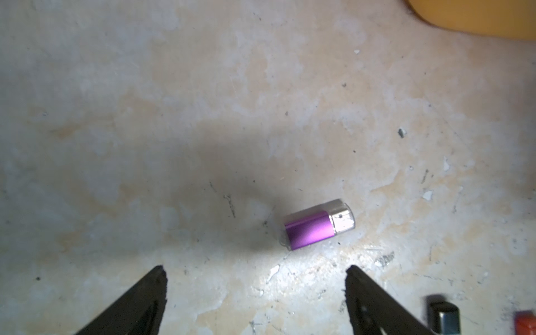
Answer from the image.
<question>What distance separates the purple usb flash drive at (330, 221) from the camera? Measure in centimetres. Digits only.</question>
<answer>12.7</answer>
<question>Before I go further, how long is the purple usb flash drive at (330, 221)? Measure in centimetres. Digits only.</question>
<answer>4.7</answer>
